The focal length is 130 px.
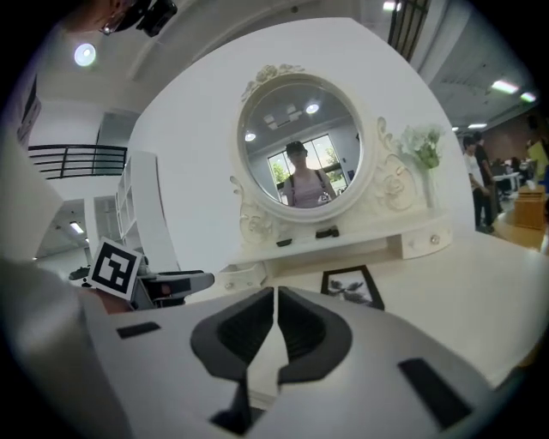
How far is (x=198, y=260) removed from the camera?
777 millimetres

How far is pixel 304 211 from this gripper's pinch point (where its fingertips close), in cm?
34.2

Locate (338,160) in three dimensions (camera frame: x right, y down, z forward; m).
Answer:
(0.209, -0.205, 0.398)

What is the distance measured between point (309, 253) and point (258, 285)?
8.12 inches

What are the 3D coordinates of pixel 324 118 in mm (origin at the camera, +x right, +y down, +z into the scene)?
(176, -380, 394)

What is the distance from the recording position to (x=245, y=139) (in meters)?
0.502

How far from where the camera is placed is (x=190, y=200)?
72.2 centimetres

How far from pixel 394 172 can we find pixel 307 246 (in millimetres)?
356

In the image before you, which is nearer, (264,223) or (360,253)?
(360,253)

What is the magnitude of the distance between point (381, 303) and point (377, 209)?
295 mm

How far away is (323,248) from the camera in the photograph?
1.049 ft

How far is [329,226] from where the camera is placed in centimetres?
41.4

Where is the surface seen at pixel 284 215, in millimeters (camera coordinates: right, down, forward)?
(24, -16, 452)

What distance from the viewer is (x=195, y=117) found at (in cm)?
64.0

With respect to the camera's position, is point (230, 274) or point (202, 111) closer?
point (230, 274)

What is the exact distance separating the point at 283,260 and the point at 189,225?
27.24 inches

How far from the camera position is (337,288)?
246 mm

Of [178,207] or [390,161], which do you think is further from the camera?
[178,207]

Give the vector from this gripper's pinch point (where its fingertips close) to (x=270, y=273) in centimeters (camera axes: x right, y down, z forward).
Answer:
(-1.6, 12.4, 30.1)

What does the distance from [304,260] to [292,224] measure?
0.138m

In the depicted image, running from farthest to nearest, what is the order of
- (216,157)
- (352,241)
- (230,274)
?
(216,157), (230,274), (352,241)

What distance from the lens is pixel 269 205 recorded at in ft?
1.527

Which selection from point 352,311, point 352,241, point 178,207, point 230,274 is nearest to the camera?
point 352,311

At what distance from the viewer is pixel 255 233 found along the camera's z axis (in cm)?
51.6

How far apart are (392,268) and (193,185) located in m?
0.970

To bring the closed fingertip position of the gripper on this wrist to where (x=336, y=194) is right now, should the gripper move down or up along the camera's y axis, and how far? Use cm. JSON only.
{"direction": "up", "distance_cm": 13.9}

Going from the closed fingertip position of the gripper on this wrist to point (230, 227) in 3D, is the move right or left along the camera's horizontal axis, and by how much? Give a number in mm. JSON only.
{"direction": "left", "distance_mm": 222}
